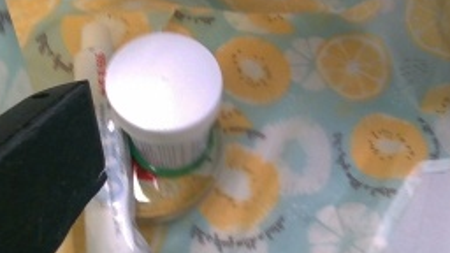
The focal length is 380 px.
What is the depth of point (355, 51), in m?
0.252
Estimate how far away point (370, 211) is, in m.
0.204
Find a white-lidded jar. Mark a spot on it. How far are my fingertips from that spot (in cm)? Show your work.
Where the fingertips would meet: at (276, 115), depth: about 10.8 cm
White-lidded jar: at (162, 78), depth: about 13.4 cm
Forward = object depth - fingertip depth = 13.4 - 10.8 = 2.6 cm
Right of the fingertips: about -3.9 cm
Down from the fingertips: about -1.4 cm
Total distance = sqrt(forward^2 + right^2 + down^2) = sqrt(2.6^2 + (-3.9)^2 + (-1.4)^2) = 4.9 cm
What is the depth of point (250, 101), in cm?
22.5
